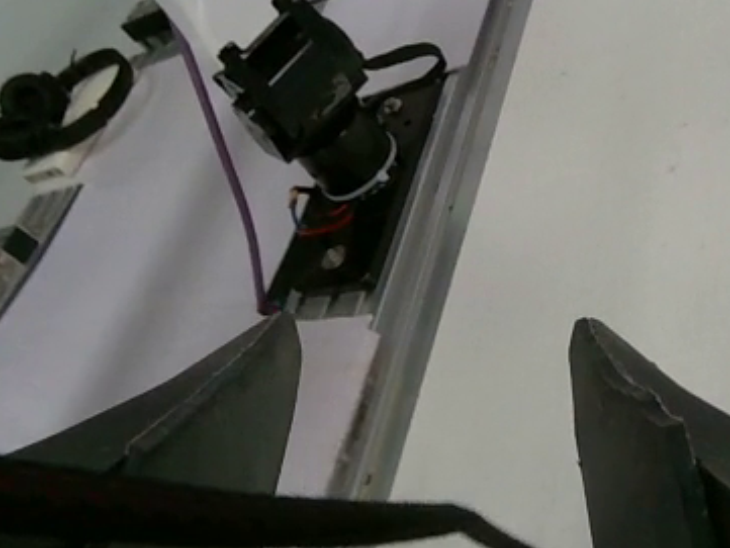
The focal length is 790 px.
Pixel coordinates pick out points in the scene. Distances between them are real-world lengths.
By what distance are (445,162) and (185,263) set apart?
254 millimetres

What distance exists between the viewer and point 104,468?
8.1cm

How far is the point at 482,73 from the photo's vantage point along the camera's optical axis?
61.8 centimetres

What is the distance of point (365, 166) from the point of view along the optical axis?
0.562 m

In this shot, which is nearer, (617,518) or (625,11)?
(617,518)

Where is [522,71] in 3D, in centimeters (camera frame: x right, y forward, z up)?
(11.8, 57.7, 15.1)

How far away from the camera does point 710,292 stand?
1.222 ft

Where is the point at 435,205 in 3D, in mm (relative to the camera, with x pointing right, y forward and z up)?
(50, 553, 48)

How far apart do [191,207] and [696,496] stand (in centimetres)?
71.7

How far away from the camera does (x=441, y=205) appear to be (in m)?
0.549

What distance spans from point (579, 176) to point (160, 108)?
2.043 ft

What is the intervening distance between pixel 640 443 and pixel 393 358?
39.2 centimetres

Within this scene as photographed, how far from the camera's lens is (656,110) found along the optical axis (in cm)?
47.1

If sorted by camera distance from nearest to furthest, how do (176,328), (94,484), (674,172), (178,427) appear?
(94,484)
(178,427)
(674,172)
(176,328)

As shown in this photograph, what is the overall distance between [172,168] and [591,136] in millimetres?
481

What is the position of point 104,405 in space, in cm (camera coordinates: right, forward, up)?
(-19.6, 63.6, -9.9)

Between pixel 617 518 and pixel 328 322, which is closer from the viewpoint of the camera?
pixel 617 518

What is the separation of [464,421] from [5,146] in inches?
30.18

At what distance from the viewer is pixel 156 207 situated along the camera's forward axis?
2.630ft

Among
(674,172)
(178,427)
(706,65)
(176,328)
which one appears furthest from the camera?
(176,328)

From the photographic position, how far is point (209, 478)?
0.098m

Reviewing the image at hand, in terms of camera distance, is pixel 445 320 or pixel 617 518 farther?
pixel 445 320

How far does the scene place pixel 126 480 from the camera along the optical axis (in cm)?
7.3
